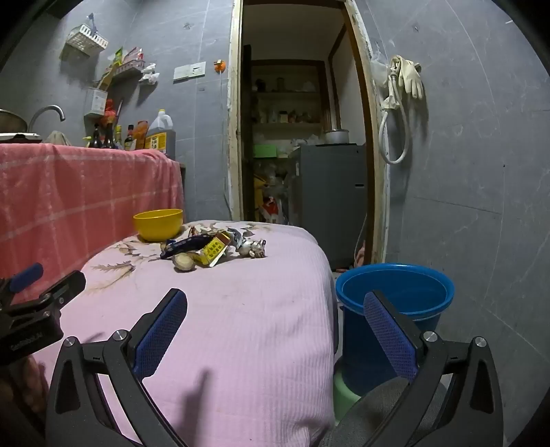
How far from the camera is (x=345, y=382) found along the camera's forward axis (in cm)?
39.0

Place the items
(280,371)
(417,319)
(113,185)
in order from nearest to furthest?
(280,371)
(417,319)
(113,185)

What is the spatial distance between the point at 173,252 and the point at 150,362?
0.926 feet

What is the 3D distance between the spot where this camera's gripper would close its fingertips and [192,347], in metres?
0.092

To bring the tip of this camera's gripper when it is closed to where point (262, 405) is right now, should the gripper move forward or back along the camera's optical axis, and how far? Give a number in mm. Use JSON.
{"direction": "back", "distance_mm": 23}

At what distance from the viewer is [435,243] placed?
0.675 m

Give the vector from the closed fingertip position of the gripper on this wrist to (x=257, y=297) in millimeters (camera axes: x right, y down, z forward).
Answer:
(-18, 39, 98)

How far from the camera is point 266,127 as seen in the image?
2.031 m

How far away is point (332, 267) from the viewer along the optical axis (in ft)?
4.588

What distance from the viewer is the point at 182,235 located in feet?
1.651

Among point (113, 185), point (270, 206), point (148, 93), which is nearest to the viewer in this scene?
point (113, 185)

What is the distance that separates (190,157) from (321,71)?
6.269 ft

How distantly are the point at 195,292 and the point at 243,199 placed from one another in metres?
0.780

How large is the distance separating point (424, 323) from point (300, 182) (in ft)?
3.690

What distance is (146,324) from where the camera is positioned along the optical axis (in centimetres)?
7.4

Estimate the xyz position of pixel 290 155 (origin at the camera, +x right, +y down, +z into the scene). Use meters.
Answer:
(0.133, -0.555, 1.536)

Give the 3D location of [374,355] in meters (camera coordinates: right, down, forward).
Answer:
(0.191, 0.237, 0.314)

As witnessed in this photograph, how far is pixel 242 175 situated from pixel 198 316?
2.806ft

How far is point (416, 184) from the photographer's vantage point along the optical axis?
2.586ft

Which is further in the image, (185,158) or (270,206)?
(270,206)

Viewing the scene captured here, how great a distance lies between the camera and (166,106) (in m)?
0.810

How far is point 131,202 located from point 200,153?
47.2cm

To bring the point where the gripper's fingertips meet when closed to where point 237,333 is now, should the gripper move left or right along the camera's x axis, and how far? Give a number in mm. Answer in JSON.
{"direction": "left", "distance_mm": 32}

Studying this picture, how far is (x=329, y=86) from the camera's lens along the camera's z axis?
5.919 feet

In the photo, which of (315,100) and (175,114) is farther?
(315,100)

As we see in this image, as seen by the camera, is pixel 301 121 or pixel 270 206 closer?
pixel 270 206

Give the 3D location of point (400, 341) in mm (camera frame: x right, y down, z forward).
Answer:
(52, 46, 66)
